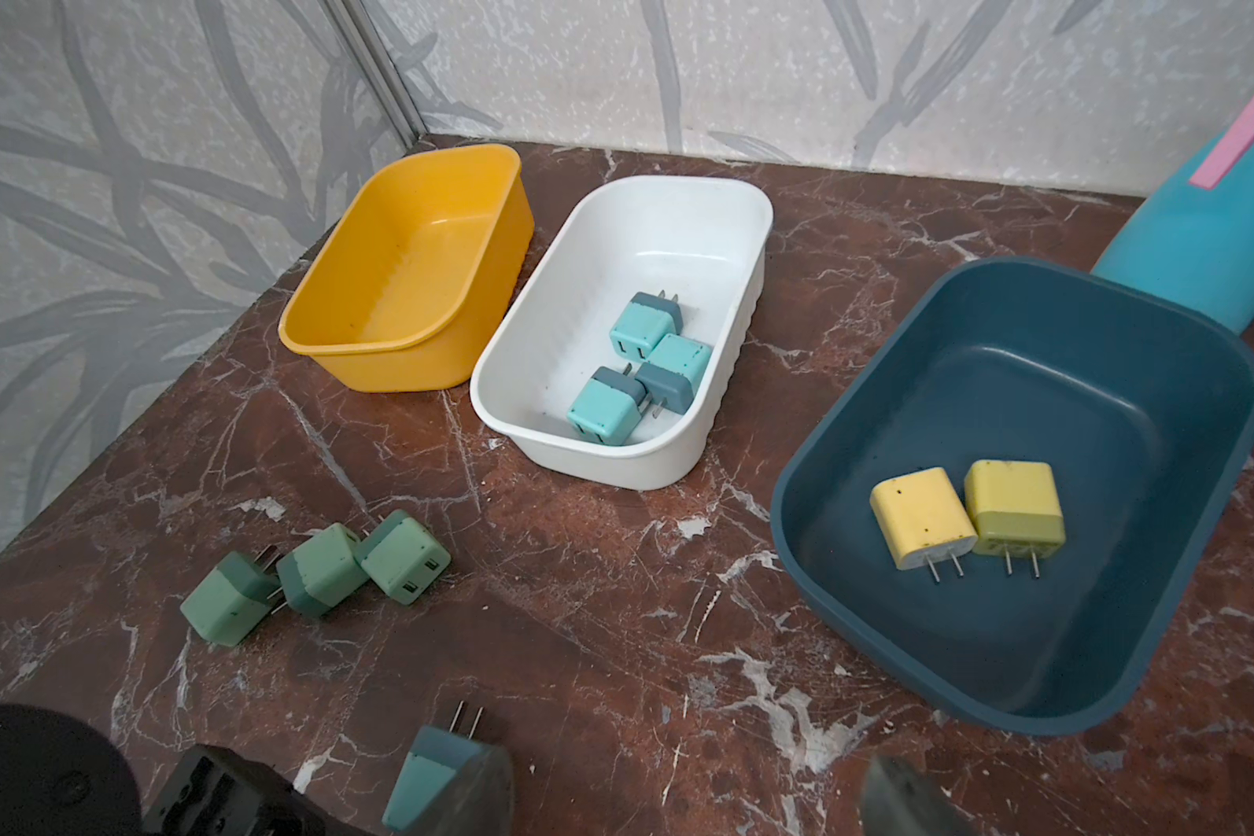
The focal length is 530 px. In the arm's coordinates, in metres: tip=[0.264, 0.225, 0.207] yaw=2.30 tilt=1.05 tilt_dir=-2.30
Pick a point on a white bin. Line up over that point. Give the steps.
White bin: at (656, 233)
Spot straight below the gripper: (765, 820)
Offset right in the image ~ -0.061 m
Offset up in the image ~ 0.410 m
Image right, in the arm's axes = (cos(yaw), sin(yaw)) = (cos(2.30), sin(2.30)) = (-0.666, 0.746)
Image up, in the arm's axes = (-sin(yaw), cos(yaw)) = (-0.746, -0.666)
Move = offset right * image right + offset up * image up = -0.061 * (-0.666, 0.746) + 0.410 * (-0.746, -0.666) = (-0.265, -0.319) m
Target = tip + move = (0.264, 0.225) + (-0.265, -0.319) = (-0.001, -0.094) m
Length of the move = sqrt((-0.265)**2 + (-0.319)**2) = 0.415 m
Lined up already (within 0.02 m)? 0.415 >= 0.02, so no
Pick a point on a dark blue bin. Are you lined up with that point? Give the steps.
Dark blue bin: at (1044, 365)
Spot straight below the gripper: (765, 820)
Offset right in the image ~ 0.202 m
Offset up in the image ~ 0.240 m
Image right, in the arm's axes = (cos(yaw), sin(yaw)) = (cos(2.30), sin(2.30)) = (-0.666, 0.746)
Image up, in the arm's axes = (-sin(yaw), cos(yaw)) = (-0.746, -0.666)
Move = offset right * image right + offset up * image up = 0.202 * (-0.666, 0.746) + 0.240 * (-0.746, -0.666) = (-0.314, -0.009) m
Target = tip + move = (0.264, 0.225) + (-0.314, -0.009) = (-0.050, 0.216) m
Length of the move = sqrt((-0.314)**2 + (-0.009)**2) = 0.314 m
Lined up (within 0.02 m)? 0.314 >= 0.02, so no
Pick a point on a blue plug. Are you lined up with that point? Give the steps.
Blue plug: at (650, 319)
Spot straight below the gripper: (765, 820)
Offset right in the image ~ -0.061 m
Offset up in the image ~ 0.304 m
Image right, in the arm's axes = (cos(yaw), sin(yaw)) = (cos(2.30), sin(2.30)) = (-0.666, 0.746)
Image up, in the arm's axes = (-sin(yaw), cos(yaw)) = (-0.746, -0.666)
Move = offset right * image right + offset up * image up = -0.061 * (-0.666, 0.746) + 0.304 * (-0.746, -0.666) = (-0.186, -0.248) m
Target = tip + move = (0.264, 0.225) + (-0.186, -0.248) = (0.078, -0.023) m
Length of the move = sqrt((-0.186)**2 + (-0.248)**2) = 0.310 m
Lined up (within 0.02 m)? 0.310 >= 0.02, so no
